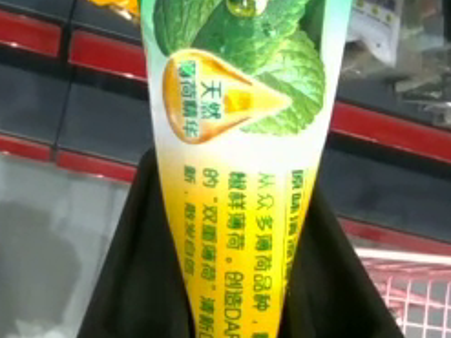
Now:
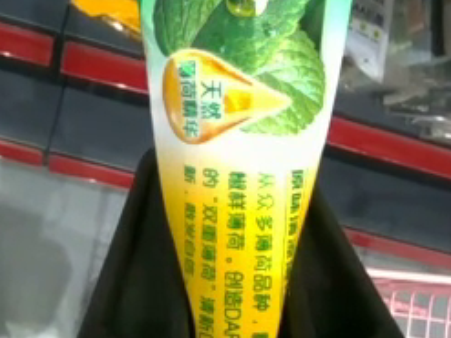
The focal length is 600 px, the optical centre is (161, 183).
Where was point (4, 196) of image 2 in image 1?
[12, 193]
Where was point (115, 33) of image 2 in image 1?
[124, 22]
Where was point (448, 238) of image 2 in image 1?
out of view
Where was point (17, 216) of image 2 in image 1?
[25, 213]
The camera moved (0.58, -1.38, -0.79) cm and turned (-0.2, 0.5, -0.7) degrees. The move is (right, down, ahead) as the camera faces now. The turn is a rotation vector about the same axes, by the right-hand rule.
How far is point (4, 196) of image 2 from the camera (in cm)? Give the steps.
Same point in image 1: (12, 193)
Lens distortion: small
With the camera's turn undone = (12, 193) rotated by (0.2, -0.5, 0.7) degrees = (6, 189)
Disparity in y = 189 - 196 = -7 px, too small to triangulate
Depth by eye ~ 115.0 cm
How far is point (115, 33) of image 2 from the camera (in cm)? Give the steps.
Same point in image 1: (124, 22)
Lens distortion: small
With the camera's turn undone = (124, 22) rotated by (0.2, -0.5, 0.7) degrees = (121, 19)
Disparity in y = 19 - 33 = -14 px
Pixels from centre = 19 - 183 = -164 px
Depth = (focal length * move down - pixels from centre * move ahead) / disparity = (600 * (-1.38) - (-164) * (-0.79)) / (-14) = (-828 - 129.56) / (-14) = -957.56 / (-14) = 68.4 cm
